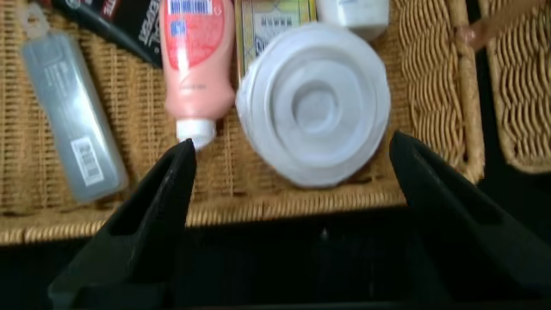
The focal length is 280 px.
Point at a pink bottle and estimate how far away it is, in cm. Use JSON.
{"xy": [198, 27], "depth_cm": 19.2}
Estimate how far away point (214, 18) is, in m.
0.20
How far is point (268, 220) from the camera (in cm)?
22.5
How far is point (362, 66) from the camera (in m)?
0.18
